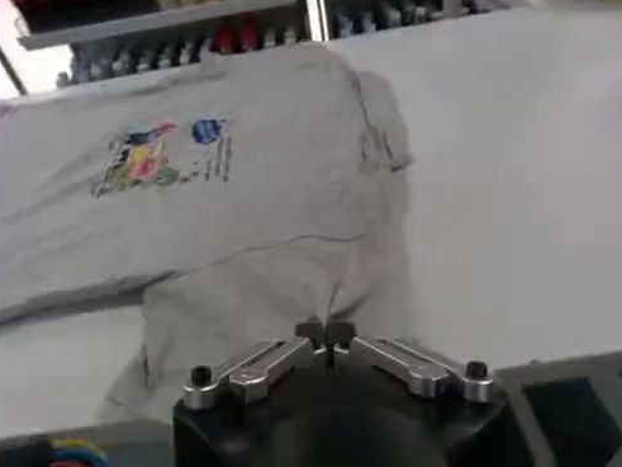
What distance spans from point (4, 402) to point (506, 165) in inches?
16.72

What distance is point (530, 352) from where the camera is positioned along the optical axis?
0.799 ft

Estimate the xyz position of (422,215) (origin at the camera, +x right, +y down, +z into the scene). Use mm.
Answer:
(91, -15, 343)

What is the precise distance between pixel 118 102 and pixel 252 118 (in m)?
0.247

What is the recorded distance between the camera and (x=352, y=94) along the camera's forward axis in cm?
50.9

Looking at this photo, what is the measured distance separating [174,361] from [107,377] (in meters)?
0.050

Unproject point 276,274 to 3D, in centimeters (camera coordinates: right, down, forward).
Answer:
(-2.5, 3.0, 30.3)

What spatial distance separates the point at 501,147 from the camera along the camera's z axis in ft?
1.301

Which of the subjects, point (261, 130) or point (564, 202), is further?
point (261, 130)

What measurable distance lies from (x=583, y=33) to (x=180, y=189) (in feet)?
1.850

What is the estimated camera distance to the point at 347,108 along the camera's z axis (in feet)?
1.586

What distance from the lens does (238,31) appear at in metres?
1.431

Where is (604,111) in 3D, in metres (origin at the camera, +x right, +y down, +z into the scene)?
(0.295, -0.123, 0.416)

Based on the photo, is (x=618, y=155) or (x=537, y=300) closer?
(x=537, y=300)

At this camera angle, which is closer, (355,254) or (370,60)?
(355,254)

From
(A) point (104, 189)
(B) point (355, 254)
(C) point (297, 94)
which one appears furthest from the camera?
(C) point (297, 94)

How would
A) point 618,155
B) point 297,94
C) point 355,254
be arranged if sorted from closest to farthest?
point 355,254
point 618,155
point 297,94

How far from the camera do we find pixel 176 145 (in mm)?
487

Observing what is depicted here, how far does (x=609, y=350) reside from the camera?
0.780 feet

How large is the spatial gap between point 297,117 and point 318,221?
0.186 m

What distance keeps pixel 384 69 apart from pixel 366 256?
13.67 inches

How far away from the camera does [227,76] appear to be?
61.5cm

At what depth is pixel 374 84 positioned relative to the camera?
528mm
